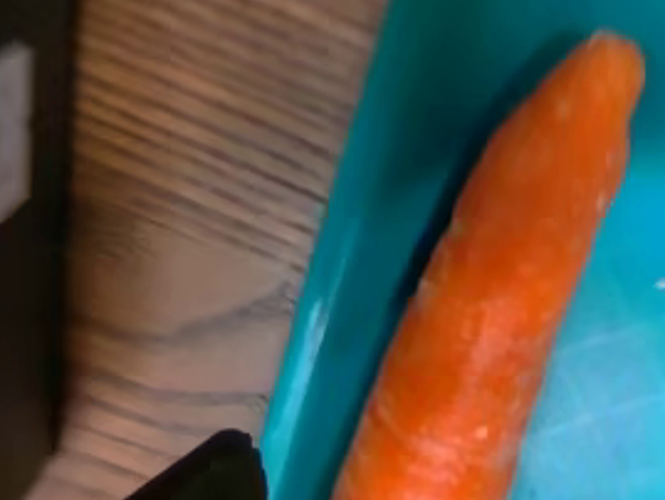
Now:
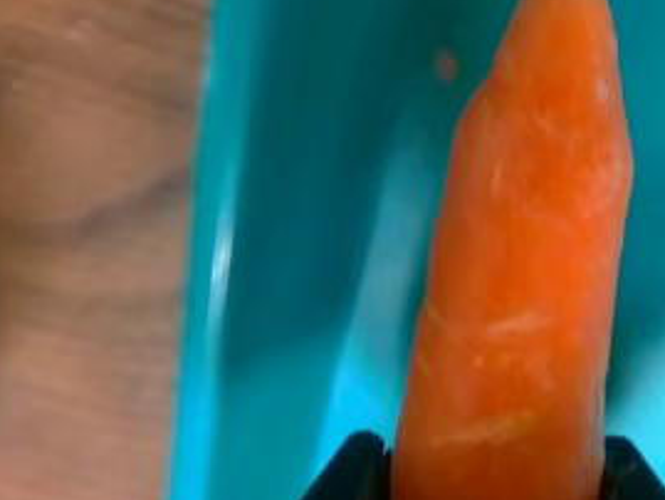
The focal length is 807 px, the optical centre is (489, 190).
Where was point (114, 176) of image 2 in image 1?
[206, 300]
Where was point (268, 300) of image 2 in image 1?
[320, 411]
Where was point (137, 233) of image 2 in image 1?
[215, 345]
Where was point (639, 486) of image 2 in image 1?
on the gripper
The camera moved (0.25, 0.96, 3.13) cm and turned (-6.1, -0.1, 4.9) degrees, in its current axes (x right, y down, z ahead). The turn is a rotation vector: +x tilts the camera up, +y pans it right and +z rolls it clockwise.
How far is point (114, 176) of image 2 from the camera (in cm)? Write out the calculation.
Same point in image 1: (206, 300)
Lens distortion: small
Without the rotation = (206, 300) rotated by (6.1, 0.1, -4.9) degrees = (217, 237)
Parallax in x = 217 - 114 = 103 px
Pixels from centre = 217 - 489 = -272 px
Depth = (focal length * move right - pixels from centre * move ahead) / parallax = (807 * 0.25 - (-272) * 3.13) / 103 = (201.75 - (-851.36)) / 103 = 1053.11 / 103 = 10.2 cm
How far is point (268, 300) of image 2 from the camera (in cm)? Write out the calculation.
Same point in image 1: (320, 411)
Lens distortion: small
Without the rotation = (320, 411) rotated by (6.1, 0.1, -4.9) degrees = (341, 334)
Parallax in x = 341 - 268 = 73 px
Pixels from centre = 341 - 489 = -148 px
Depth = (focal length * move right - pixels from centre * move ahead) / parallax = (807 * 0.25 - (-148) * 3.13) / 73 = (201.75 - (-463.24)) / 73 = 664.99 / 73 = 9.1 cm
